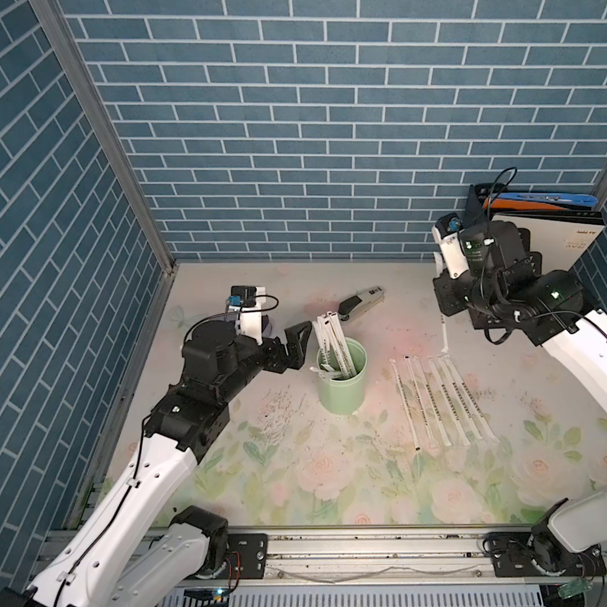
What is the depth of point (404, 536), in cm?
78.7
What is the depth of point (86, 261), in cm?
89.0
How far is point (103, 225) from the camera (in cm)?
95.7
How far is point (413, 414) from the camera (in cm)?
93.3
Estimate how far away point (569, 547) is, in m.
0.629
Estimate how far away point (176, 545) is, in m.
0.596
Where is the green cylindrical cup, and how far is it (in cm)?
(345, 395), 87.4 cm
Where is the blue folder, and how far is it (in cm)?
(563, 199), 96.9 cm
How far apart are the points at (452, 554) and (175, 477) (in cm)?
55.2
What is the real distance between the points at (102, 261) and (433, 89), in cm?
83.2
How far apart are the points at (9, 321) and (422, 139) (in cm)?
89.1
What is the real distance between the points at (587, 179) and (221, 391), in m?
1.029
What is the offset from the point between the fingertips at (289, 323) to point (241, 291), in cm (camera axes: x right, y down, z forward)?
-5.4, -5.5, -12.4
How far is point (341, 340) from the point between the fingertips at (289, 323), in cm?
16.3
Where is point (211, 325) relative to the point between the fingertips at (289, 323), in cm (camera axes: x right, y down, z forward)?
-8.0, -0.7, -17.7
